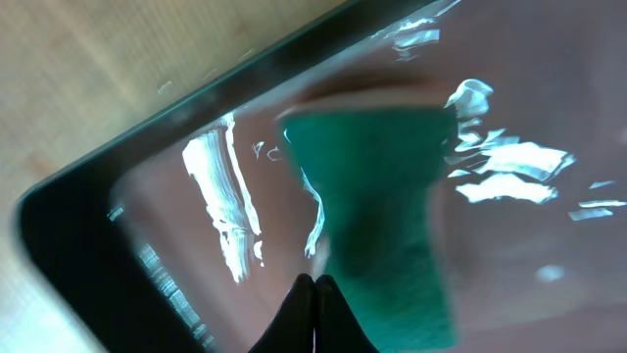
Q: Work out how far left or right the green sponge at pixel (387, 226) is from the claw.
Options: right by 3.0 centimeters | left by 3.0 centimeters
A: right by 3.0 centimeters
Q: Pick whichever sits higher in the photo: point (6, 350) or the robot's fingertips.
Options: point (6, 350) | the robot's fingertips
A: the robot's fingertips
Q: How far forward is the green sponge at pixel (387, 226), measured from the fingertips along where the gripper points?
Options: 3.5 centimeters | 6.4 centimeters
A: 3.5 centimeters
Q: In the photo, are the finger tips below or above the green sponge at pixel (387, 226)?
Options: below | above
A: below
